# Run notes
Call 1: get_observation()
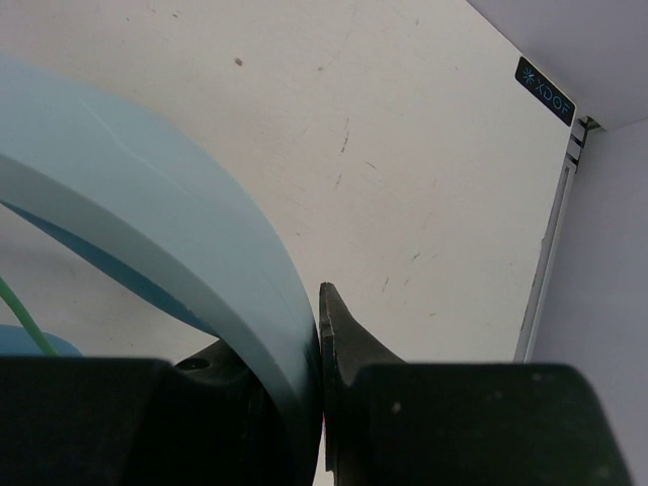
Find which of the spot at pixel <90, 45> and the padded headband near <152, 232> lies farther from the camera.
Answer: the spot at pixel <90, 45>
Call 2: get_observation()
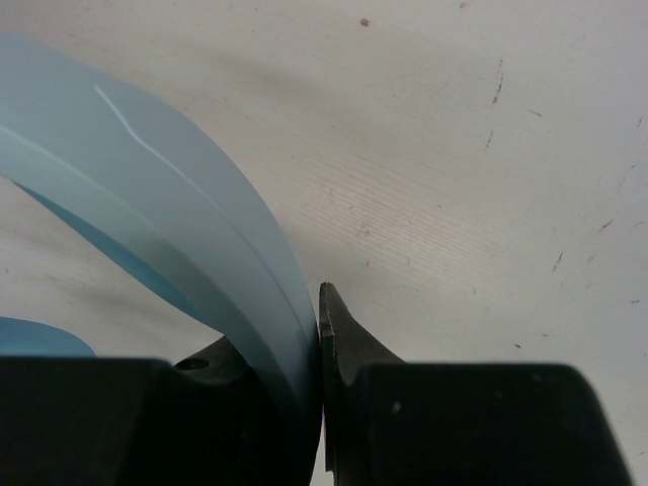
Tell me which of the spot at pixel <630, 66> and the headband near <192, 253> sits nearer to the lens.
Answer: the headband near <192, 253>
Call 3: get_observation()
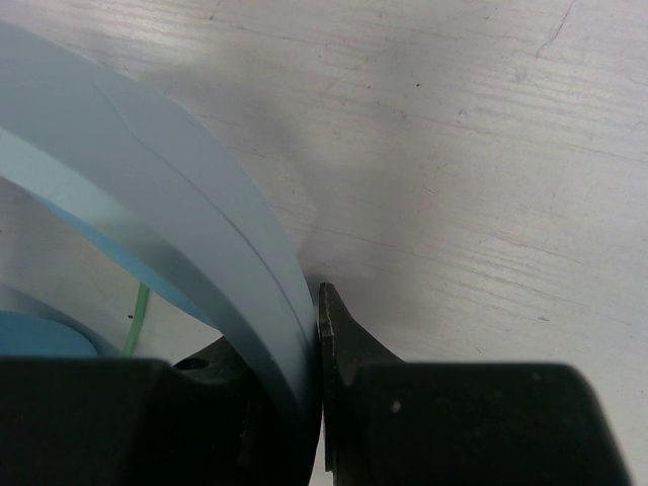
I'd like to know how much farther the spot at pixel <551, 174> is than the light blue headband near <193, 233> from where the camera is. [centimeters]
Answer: 5.0cm
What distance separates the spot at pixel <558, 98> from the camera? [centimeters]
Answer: 11.0cm
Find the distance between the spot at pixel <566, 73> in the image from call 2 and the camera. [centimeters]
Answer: 29.0cm
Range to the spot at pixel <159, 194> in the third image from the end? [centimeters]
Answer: 6.2cm
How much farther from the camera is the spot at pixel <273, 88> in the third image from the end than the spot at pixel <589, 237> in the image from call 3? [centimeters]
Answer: 21.1cm
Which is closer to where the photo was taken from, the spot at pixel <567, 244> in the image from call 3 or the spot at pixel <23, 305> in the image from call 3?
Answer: the spot at pixel <567, 244> in the image from call 3
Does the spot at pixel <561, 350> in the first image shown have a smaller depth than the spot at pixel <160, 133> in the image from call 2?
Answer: no
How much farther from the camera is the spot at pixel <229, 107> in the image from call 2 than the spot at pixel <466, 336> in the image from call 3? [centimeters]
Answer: 15.5cm
